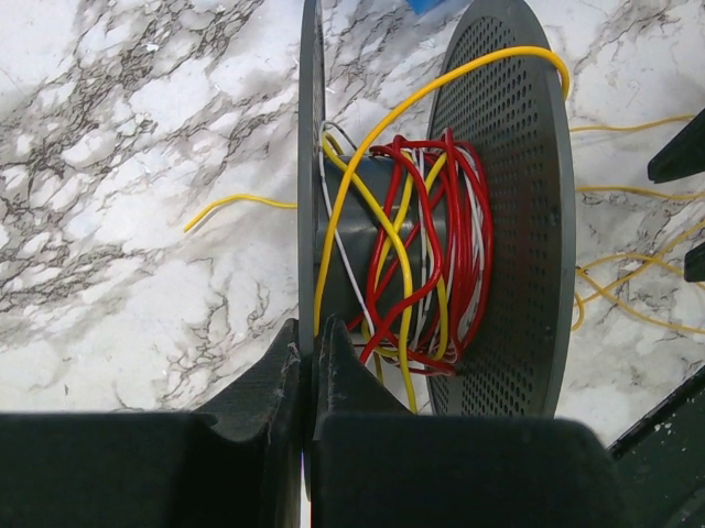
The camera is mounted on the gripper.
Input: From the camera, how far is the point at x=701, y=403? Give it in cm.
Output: 29.8 centimetres.
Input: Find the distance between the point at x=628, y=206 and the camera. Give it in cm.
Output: 31.3 centimetres.
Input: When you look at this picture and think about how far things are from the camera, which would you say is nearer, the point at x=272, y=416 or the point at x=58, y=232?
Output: The point at x=272, y=416.
